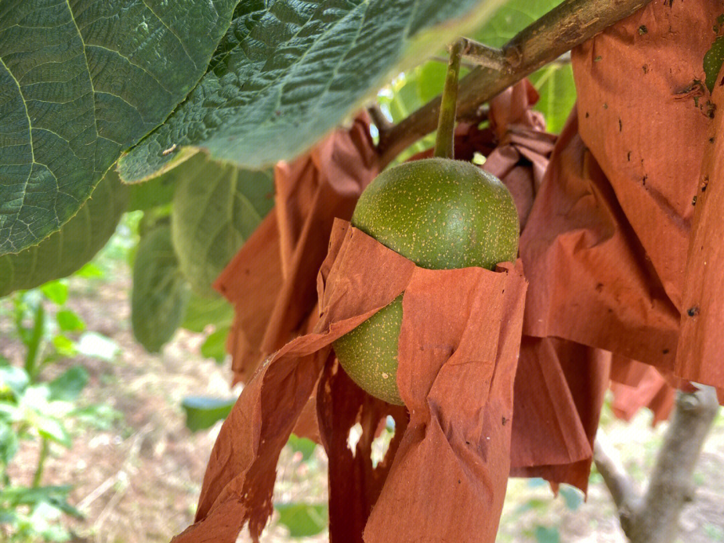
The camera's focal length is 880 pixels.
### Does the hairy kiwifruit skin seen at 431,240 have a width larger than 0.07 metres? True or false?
False

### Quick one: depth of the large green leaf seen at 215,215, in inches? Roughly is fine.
About 16 inches

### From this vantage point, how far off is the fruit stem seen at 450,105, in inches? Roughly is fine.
About 11 inches

